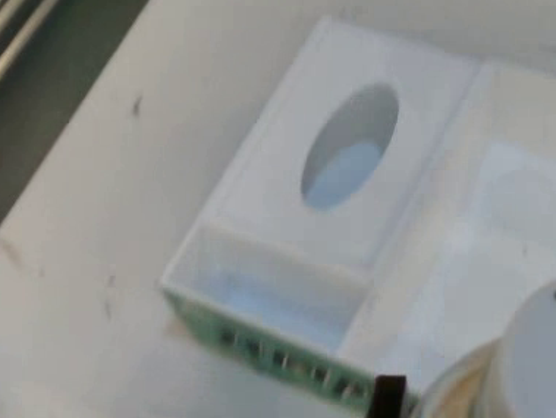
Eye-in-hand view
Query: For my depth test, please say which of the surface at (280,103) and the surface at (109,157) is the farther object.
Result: The surface at (109,157)
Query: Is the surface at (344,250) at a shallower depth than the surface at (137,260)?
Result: Yes
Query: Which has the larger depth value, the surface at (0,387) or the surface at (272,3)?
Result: The surface at (272,3)
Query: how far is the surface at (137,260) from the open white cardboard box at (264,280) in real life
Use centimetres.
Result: Roughly 10.6 cm
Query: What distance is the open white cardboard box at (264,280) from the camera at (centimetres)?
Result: Roughly 49.8 cm
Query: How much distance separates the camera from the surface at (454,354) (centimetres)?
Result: Roughly 48.8 cm
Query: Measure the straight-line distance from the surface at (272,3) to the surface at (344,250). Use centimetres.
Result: Roughly 27.0 cm
